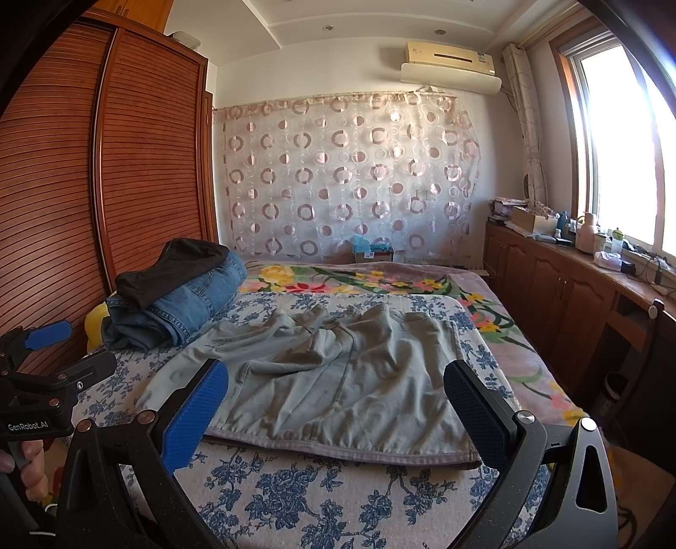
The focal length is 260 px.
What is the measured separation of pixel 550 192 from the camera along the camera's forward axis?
140.8cm

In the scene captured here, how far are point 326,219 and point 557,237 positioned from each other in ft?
5.917

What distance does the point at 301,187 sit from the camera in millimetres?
2113

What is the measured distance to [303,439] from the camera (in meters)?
0.183

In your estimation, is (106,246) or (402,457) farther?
(106,246)

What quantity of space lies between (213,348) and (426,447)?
28.6cm

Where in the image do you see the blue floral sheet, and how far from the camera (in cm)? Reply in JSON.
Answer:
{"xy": [295, 502], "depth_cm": 13.9}

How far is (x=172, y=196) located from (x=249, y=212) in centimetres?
121.0

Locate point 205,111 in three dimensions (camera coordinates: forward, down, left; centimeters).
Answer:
(116.9, -107.5, 75.2)

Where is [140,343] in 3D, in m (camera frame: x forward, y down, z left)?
(0.328, 0.078, 0.298)

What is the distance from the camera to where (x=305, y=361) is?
28.3 cm

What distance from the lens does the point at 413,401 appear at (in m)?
0.215

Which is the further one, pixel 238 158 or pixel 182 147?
pixel 238 158

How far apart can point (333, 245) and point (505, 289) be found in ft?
4.748

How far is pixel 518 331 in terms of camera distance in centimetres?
80.1

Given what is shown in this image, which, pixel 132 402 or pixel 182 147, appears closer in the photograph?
pixel 132 402

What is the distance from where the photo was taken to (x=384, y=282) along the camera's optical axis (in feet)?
4.307

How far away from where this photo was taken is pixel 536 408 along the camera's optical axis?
0.442m
